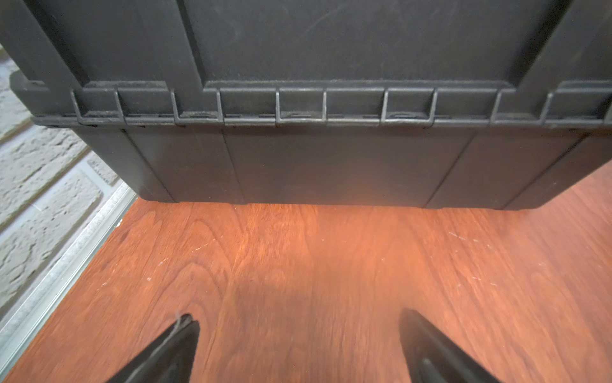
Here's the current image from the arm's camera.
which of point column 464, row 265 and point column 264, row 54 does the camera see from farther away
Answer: It's point column 464, row 265.
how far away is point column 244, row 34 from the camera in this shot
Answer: Maybe 4 inches.
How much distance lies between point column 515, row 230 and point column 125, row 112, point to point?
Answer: I get 13 inches.
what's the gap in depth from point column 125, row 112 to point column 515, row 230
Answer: Around 3 inches, I think.
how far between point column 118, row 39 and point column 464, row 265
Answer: Approximately 11 inches.
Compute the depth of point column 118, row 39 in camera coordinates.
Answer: It's roughly 4 inches from the lens.
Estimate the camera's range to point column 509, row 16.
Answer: The camera is 4 inches from point column 509, row 16.
